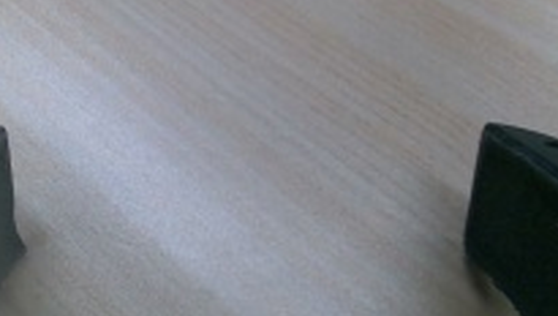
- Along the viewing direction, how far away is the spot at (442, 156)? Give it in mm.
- 120 mm
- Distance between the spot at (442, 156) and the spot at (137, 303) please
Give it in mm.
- 64 mm
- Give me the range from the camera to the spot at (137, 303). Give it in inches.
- 4.0 in
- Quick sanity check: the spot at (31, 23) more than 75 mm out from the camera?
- Yes
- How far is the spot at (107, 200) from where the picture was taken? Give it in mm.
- 108 mm
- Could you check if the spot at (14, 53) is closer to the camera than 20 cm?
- Yes
